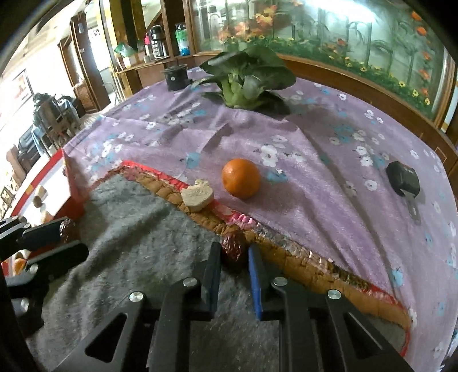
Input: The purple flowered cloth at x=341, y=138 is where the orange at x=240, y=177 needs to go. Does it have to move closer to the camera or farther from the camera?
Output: farther
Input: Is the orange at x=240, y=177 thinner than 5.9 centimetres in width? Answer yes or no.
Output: yes
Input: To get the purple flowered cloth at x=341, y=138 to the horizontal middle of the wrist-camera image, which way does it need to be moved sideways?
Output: left
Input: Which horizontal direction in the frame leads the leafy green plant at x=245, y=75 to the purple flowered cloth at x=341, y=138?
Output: right
